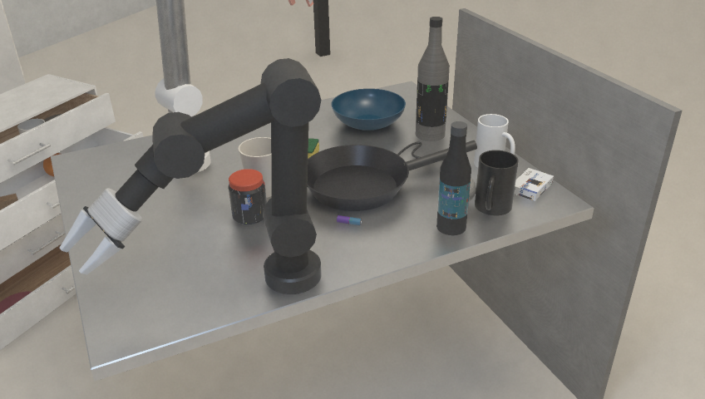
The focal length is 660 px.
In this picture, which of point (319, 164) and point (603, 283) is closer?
point (319, 164)

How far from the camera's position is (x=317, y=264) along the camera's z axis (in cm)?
120.5

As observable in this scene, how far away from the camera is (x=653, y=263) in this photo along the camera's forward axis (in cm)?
242.2

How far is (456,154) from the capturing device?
4.099 feet

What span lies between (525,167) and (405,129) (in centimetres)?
33.9

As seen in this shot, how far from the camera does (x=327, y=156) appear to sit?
5.094ft

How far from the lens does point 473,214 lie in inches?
54.97

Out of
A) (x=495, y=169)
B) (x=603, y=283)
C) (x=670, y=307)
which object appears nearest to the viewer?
(x=495, y=169)

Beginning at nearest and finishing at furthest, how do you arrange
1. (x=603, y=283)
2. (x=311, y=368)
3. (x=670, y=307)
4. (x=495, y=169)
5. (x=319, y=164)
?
(x=495, y=169)
(x=319, y=164)
(x=603, y=283)
(x=311, y=368)
(x=670, y=307)

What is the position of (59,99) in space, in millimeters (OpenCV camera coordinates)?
(-989, -338, 2244)

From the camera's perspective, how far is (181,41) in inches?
55.76

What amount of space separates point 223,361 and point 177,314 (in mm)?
955

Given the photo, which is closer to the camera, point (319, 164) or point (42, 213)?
point (319, 164)

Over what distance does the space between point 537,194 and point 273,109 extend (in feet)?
2.249

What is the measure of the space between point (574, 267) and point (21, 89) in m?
1.918

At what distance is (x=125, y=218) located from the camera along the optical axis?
1.061m

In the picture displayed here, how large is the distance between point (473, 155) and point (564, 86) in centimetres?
28.6

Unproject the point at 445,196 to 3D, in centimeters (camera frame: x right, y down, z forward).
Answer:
(18.0, -0.6, 129.2)

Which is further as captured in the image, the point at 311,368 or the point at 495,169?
the point at 311,368

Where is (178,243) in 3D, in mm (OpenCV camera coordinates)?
(-348, 87, 1327)

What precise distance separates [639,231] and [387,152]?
0.605 meters

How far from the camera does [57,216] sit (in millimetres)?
2320

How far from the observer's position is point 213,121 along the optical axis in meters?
1.041
